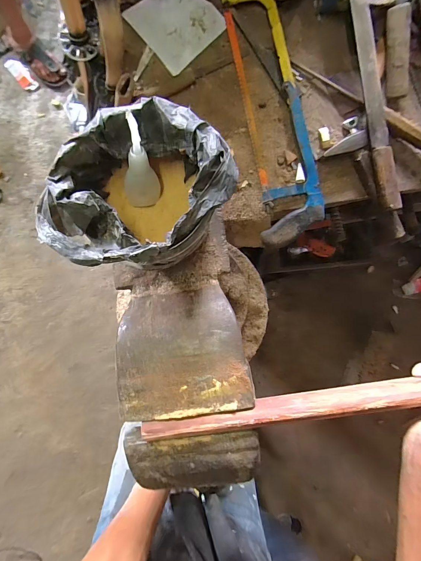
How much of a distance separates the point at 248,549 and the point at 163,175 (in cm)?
56.2

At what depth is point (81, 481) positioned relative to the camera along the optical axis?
126.8 centimetres

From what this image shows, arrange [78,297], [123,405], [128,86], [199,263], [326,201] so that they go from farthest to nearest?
[78,297]
[326,201]
[128,86]
[199,263]
[123,405]

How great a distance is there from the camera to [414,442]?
298 millimetres

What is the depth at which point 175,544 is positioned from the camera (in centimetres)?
41.2

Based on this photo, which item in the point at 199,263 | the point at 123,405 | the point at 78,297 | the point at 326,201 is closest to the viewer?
the point at 123,405

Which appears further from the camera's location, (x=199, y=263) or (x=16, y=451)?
(x=16, y=451)

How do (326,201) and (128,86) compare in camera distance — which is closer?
(128,86)

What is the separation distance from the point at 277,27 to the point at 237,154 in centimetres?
21.8

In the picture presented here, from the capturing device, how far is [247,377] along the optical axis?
0.300 meters

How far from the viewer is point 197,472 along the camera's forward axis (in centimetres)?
30.8

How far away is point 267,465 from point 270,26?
63.13 inches

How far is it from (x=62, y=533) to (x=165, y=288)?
1.575 metres

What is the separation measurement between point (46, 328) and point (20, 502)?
0.845 m

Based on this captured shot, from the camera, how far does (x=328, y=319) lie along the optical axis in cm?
128.8

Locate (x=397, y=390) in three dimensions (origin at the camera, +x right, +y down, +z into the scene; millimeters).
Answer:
(188, 112, 303)

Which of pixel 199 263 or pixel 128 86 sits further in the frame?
pixel 128 86

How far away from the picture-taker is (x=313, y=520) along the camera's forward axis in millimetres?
1352

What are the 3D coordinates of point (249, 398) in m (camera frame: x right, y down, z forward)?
(0.039, 0.122, 0.299)

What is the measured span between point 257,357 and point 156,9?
1.203 m

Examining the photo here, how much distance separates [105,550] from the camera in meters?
0.324

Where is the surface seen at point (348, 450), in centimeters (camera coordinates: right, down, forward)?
(58.4, 72.6, 125.8)

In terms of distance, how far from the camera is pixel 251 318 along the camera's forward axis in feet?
1.700
